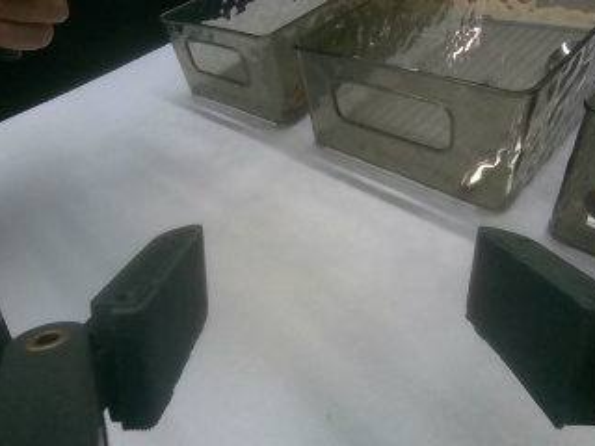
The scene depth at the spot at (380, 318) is 199 millimeters.
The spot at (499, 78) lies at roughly 327 millimeters from the camera.
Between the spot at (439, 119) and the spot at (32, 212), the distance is 326 millimeters.
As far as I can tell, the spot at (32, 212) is 322 millimeters from the camera.
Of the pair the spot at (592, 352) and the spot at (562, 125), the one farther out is the spot at (562, 125).
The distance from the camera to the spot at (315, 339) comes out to 197 millimeters.
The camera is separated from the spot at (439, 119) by 303 millimeters.
